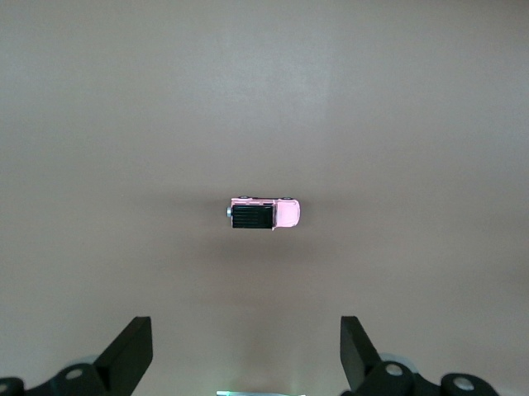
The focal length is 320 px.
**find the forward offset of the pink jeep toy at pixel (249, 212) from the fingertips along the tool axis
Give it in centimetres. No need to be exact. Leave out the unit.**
40

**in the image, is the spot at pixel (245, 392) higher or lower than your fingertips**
lower

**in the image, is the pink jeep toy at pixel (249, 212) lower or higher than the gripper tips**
higher

